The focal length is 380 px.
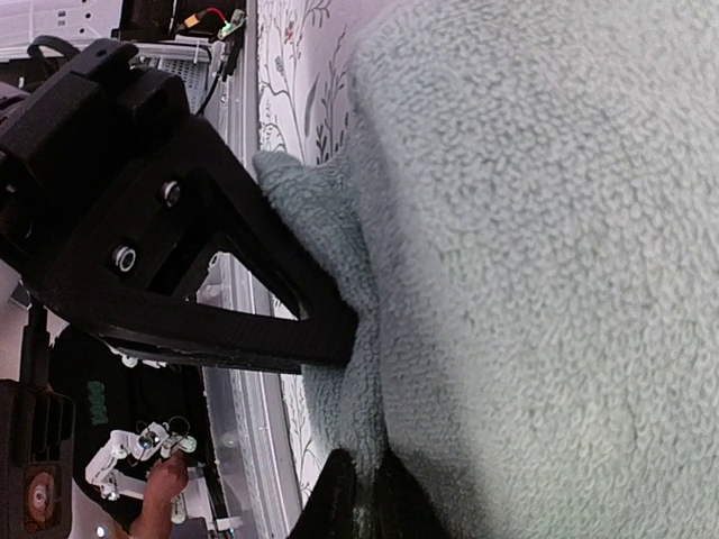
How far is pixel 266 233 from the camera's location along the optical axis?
9.7 centimetres

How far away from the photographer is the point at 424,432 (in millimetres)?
77

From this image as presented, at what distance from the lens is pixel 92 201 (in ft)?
0.263

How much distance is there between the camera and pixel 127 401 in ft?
2.977

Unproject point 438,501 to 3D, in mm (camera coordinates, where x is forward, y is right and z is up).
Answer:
(75, 18, -53)

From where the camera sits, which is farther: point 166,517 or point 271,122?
point 166,517

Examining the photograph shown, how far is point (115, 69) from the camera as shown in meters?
0.075

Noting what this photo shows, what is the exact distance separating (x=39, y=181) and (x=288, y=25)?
0.602 ft

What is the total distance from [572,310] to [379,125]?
0.179 ft

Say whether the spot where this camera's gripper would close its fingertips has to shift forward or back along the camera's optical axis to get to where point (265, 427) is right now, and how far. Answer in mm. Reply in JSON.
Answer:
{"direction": "forward", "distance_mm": 150}

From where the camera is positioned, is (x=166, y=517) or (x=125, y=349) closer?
(x=125, y=349)

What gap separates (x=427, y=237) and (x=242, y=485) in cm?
41.3

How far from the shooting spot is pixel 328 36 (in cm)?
14.1

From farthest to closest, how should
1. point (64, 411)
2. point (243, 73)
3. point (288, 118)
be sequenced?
point (243, 73)
point (288, 118)
point (64, 411)

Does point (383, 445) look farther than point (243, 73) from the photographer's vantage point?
No

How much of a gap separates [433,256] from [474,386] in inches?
1.01

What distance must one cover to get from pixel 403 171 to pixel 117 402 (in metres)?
1.156

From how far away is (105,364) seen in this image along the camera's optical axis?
0.935 meters

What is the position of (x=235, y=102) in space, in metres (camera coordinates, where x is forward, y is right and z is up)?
(0.341, -0.124, 0.162)

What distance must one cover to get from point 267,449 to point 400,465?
198mm

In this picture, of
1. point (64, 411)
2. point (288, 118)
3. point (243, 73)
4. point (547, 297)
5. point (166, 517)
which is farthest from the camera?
point (166, 517)

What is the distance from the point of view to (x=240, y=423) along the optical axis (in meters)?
0.312

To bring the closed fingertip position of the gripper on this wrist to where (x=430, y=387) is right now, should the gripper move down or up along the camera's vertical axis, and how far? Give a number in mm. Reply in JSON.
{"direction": "up", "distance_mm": 27}

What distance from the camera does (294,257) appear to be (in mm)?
98

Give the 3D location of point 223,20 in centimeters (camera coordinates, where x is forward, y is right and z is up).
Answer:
(35.9, -15.9, 28.3)

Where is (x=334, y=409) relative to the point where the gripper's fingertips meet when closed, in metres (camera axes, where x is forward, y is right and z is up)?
(0.007, -0.009, 0.013)

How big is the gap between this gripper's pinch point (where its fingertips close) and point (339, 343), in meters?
0.034
